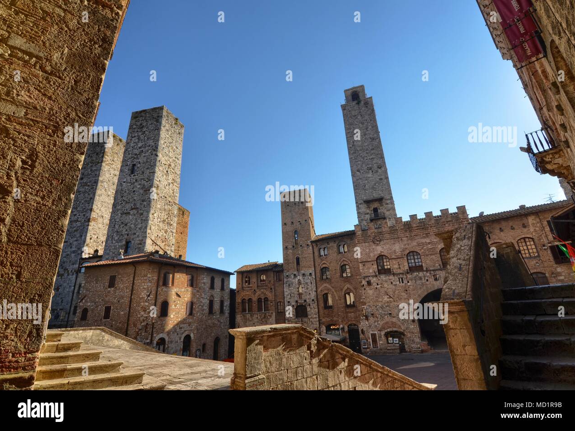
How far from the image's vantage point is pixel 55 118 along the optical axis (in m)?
3.26

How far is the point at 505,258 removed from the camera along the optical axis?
6.70 meters

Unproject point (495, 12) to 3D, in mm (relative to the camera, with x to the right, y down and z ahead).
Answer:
(8877, -8656, 10487)

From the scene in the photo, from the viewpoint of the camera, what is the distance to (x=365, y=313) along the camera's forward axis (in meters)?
22.9

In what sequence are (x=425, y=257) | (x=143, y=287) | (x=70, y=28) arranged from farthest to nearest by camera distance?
(x=425, y=257) → (x=143, y=287) → (x=70, y=28)

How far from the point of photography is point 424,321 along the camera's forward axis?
2548cm

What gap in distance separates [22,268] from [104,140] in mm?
27752

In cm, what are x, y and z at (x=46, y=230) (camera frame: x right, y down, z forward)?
(-282, 17, 293)

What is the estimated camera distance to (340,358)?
592 cm

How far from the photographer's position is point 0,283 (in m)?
2.58

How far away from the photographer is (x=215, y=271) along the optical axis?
23858 mm

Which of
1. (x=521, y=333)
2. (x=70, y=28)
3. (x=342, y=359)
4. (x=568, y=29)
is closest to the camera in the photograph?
(x=568, y=29)

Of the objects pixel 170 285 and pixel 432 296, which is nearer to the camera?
pixel 170 285

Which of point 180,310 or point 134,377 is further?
point 180,310

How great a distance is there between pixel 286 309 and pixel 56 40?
2714cm

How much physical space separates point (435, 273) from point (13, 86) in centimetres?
2499

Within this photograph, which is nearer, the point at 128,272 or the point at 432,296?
the point at 128,272

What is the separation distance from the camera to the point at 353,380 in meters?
6.08

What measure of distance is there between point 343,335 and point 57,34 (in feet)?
86.8

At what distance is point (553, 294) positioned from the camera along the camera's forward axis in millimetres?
4952

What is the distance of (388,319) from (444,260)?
6955 mm

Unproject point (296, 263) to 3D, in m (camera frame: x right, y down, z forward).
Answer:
(1.05, 5.53, 28.73)

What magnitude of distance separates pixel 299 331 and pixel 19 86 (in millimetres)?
5664
